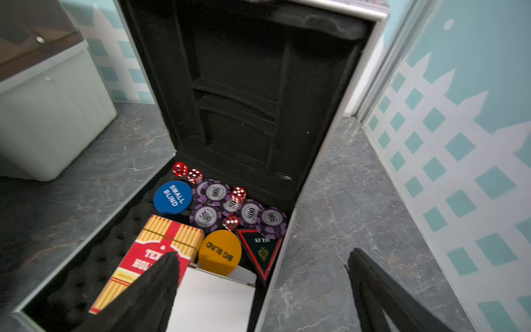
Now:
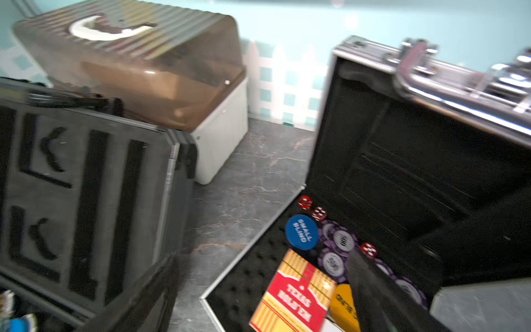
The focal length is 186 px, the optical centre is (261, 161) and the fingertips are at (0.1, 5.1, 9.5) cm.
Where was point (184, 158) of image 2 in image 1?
out of view
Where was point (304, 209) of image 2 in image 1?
[179, 176]
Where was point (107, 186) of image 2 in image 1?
out of view
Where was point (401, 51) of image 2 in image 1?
out of view
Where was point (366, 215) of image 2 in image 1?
[233, 162]
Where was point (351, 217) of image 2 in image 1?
[221, 168]
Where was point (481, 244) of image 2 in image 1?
[302, 149]
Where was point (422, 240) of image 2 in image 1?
[272, 165]
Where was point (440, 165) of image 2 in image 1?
[248, 79]
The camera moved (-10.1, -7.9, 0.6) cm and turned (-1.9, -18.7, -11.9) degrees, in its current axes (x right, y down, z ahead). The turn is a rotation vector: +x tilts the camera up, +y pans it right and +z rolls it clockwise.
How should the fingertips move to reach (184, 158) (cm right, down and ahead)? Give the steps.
Same point in image 1: out of view, so can't triangulate
Depth: about 19.3 cm
Right of the camera = (x - centre x) * depth / focal length = (184 - 261) * 19.3 / 186 = -8.0 cm
Down from the camera = (y - centre y) * depth / focal length = (158 - 161) * 19.3 / 186 = -0.3 cm
From the fingertips = (right, down, depth) - fingertips = (-8.0, -0.3, 19.3) - (0.1, 5.1, 9.5) = (-8.1, -5.4, 9.8) cm
If I closed now, would that point be between the fingertips? no
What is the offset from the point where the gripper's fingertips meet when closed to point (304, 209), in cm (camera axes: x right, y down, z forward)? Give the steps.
Same point in image 1: (179, 176)
Lens distortion: small
Corrected for the turn = (179, 176) rotated by (1.9, 18.7, 11.9) degrees = (244, 159)
Disparity in x = 244 - 304 = -60 px
Pixels from centre = 244 - 261 = -17 px
Depth = (focal length * move right - pixels from centre * move ahead) / disparity = (186 * (-10.1) - (-17) * 0.6) / (-60) = (-1878.6 - (-10.2)) / (-60) = -1868.4 / (-60) = 31.1 cm
Right of the camera: about 7.2 cm
Down from the camera: about 7.5 cm
From the fingertips = (right, down, depth) - fingertips = (7.2, 7.5, 31.1) - (0.1, 5.1, 9.5) = (7.1, 2.4, 21.6) cm
If I closed now, would that point be between the fingertips? no
